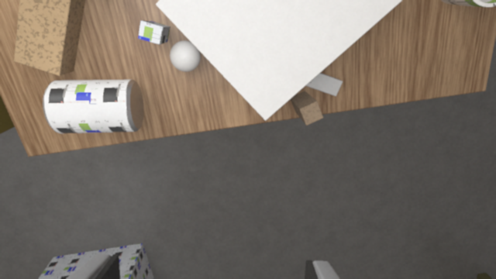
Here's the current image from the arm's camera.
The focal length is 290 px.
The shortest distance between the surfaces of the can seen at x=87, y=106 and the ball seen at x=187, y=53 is 5.8 cm.
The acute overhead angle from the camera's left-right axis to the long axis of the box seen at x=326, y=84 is 19°.
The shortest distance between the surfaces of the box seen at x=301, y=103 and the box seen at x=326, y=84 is 1.0 cm.
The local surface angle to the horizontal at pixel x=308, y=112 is 0°.
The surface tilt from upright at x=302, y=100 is 0°.
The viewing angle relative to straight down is 22°.
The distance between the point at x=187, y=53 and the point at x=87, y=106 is 14.7 cm.
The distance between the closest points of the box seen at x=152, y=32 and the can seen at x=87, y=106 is 6.0 cm.
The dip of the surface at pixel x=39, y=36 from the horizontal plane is 0°.
